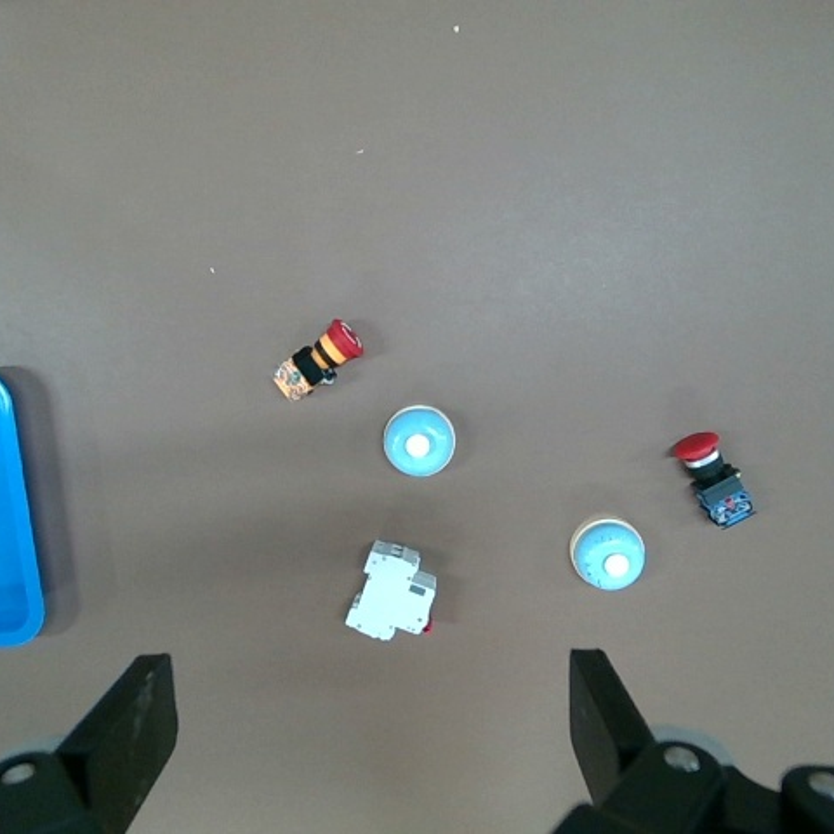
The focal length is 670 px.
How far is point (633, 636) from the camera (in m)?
0.616
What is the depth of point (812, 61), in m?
0.540
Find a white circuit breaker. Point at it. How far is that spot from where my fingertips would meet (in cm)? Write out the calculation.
Where the fingertips would meet: at (371, 664), depth ≈ 16.4 cm
White circuit breaker: at (395, 600), depth ≈ 58.9 cm
Forward = object depth - fingertip depth = 58.9 - 16.4 = 42.5 cm
Right of the fingertips ≈ -0.7 cm
Down from the fingertips ≈ 9.9 cm
Total distance = √(forward² + right² + down²) = √(42.5² + (-0.7)² + 9.9²) = 43.6 cm
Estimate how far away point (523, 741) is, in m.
0.638
